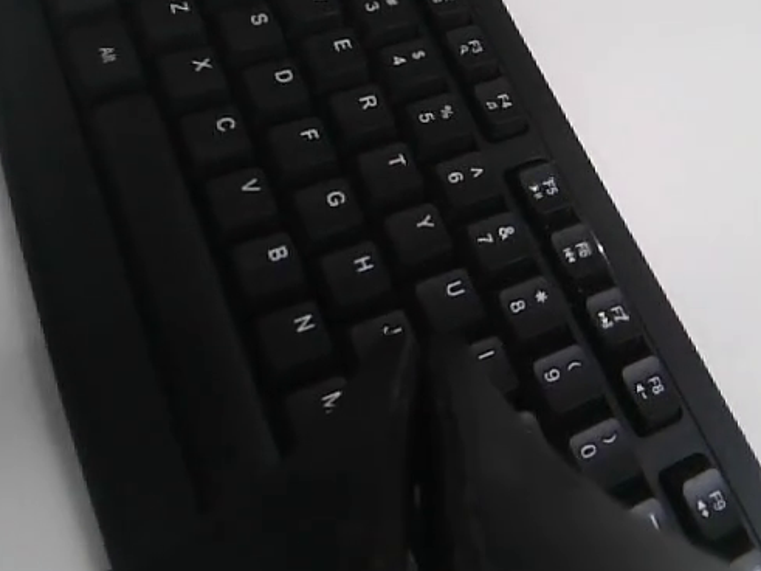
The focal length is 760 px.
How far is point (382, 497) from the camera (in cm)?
7.0
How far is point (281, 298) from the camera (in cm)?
18.3
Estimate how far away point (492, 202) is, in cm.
20.4
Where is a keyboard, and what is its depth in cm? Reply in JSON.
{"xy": [289, 145], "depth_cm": 19.8}
